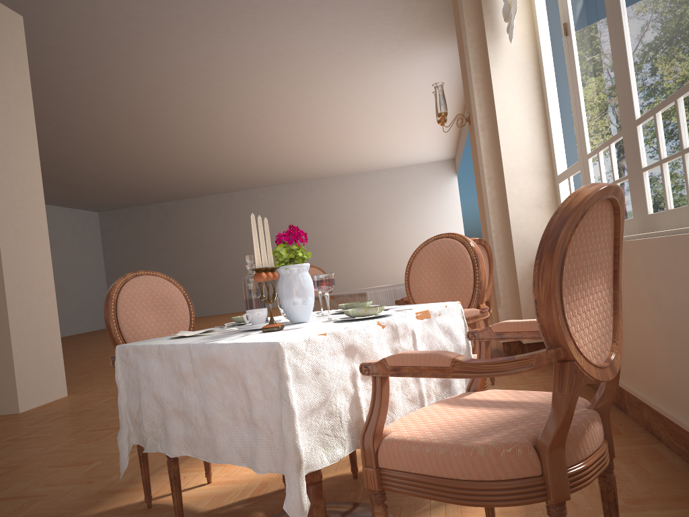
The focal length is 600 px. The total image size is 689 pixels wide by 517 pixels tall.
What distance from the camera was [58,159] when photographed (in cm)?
1270

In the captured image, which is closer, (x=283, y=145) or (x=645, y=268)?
(x=645, y=268)

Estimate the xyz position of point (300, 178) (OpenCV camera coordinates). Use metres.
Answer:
(-1.40, -2.77, 18.97)

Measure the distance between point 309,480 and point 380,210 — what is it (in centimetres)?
1757

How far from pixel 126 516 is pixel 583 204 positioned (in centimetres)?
201

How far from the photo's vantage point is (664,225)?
2423 mm

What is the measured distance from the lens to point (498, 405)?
4.93 feet

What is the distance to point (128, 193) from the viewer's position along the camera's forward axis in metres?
17.8

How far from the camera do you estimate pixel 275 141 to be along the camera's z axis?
13582mm

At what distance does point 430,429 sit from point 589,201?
607mm

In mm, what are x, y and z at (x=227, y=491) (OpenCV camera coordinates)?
(-471, 908, 2407)

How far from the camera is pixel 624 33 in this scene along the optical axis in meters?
2.60

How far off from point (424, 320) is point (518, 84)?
322 centimetres

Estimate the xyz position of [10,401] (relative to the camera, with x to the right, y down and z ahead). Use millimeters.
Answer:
(-2784, 1131, 4972)

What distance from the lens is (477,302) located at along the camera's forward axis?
7.92 feet

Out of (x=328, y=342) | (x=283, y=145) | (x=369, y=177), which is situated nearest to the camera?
(x=328, y=342)

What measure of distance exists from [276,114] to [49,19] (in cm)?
522

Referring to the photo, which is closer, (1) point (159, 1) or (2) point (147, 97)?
(1) point (159, 1)

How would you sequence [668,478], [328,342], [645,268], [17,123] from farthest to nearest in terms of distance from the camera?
[17,123] > [645,268] > [668,478] > [328,342]

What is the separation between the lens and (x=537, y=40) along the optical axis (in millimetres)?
4334

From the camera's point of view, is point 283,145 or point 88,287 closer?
point 283,145

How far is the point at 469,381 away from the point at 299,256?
2.04ft

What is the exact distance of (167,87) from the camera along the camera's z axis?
9.20 m
